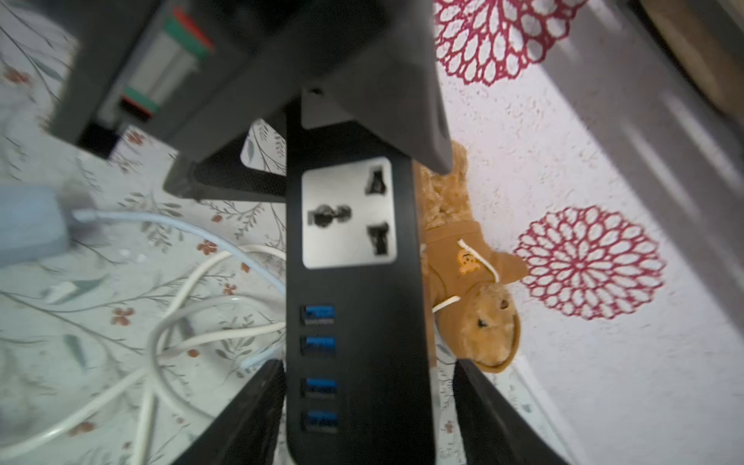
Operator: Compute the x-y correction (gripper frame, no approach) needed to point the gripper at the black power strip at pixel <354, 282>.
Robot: 0.6 cm left; 3.2 cm up
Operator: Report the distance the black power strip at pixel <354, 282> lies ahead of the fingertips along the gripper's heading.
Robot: about 1.0 cm
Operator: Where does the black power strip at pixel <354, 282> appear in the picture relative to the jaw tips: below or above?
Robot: above
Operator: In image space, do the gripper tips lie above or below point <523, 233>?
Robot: below
